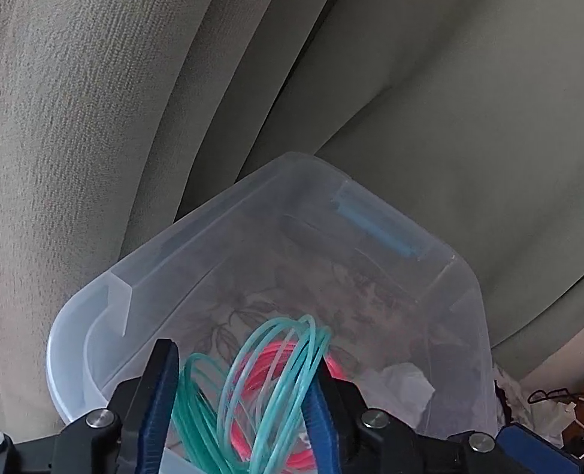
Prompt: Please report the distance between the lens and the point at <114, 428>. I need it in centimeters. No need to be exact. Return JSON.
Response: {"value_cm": 6}

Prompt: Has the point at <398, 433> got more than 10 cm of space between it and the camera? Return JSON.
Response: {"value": false}

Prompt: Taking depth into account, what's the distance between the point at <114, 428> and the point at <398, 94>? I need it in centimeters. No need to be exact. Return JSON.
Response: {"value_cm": 41}

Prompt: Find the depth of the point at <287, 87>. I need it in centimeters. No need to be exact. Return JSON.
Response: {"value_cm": 42}

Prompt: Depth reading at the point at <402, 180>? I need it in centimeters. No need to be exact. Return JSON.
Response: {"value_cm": 43}

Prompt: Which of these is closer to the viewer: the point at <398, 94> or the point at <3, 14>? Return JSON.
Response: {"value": "point at <3, 14>"}

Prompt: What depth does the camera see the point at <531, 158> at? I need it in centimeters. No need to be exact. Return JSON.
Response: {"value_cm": 37}

